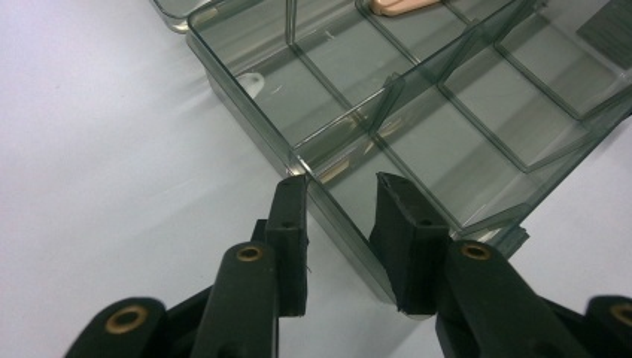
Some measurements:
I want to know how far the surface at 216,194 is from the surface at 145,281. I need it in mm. 59
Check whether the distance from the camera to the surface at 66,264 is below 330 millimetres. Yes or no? Yes
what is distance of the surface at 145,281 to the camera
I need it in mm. 171
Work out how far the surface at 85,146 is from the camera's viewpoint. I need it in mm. 221
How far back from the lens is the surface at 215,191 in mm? 183
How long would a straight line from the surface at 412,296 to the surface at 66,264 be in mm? 202
